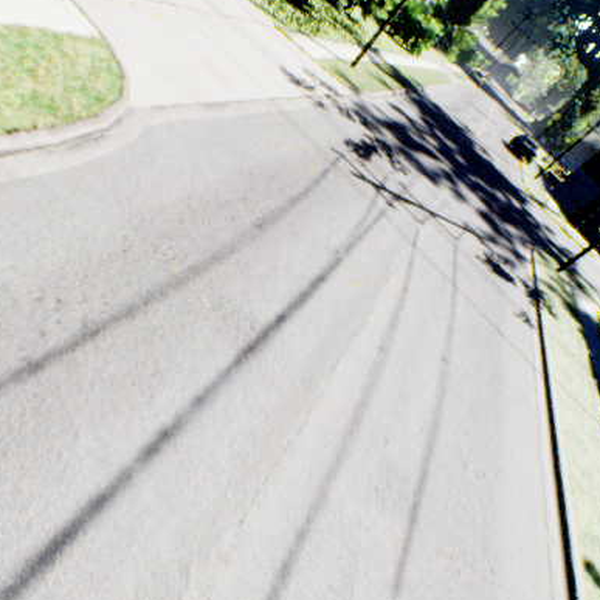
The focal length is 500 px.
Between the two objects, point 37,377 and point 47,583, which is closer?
point 47,583

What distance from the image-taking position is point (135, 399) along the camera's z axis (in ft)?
14.5

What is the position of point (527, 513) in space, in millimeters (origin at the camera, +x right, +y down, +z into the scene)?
(3345, 3135, 7497)

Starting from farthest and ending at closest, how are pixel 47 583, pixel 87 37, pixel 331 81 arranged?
pixel 331 81, pixel 87 37, pixel 47 583

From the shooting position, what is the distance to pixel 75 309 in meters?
4.60

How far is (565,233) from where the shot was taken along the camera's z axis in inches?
1189

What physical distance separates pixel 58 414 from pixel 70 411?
0.33 feet

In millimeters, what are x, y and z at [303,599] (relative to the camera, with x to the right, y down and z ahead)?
(20, 2531, 4287)

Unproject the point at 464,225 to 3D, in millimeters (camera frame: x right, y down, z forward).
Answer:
(5213, -2402, 15894)

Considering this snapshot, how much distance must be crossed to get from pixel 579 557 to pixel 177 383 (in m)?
6.53

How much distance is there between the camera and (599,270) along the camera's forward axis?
29.1 m

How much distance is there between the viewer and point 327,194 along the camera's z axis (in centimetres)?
1024

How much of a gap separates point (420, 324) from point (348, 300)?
1.93 meters

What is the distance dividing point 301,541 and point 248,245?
400cm

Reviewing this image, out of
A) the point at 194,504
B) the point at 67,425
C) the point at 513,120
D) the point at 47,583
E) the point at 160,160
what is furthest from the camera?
the point at 513,120

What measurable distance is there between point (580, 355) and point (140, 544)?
14147mm

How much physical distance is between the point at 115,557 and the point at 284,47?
615 inches

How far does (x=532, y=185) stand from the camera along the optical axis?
3481cm

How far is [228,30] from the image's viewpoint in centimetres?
1305

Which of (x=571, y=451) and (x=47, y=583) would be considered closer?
(x=47, y=583)

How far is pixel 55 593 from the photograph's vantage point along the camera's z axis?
10.5 ft

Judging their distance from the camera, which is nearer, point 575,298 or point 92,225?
point 92,225

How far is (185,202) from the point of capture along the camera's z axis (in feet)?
22.3
